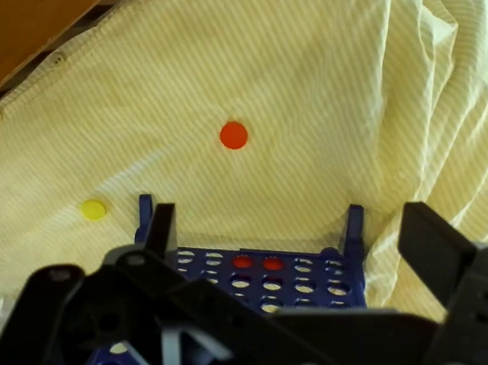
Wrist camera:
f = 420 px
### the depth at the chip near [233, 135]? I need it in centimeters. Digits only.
48.8

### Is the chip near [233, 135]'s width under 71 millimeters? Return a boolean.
True

